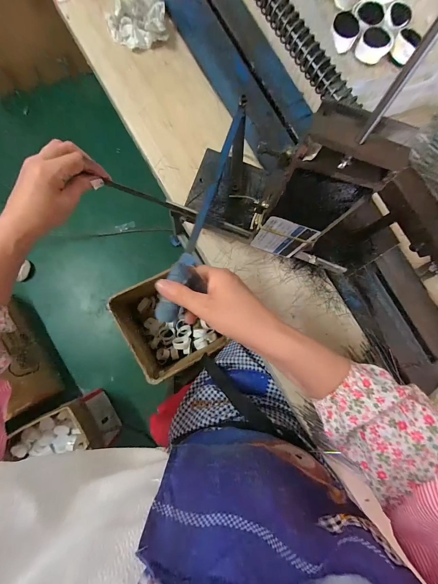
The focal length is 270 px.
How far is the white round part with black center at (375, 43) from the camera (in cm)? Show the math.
Edges: (386, 30), (360, 62)
Actual size ≈ 7.2 cm
Size in pixels = √((386 − 360)² + (62 − 30)²) = 41 px
Distance = focal length × actual size / size in pixels = 270 × 7.2 / 41 = 47.4 cm
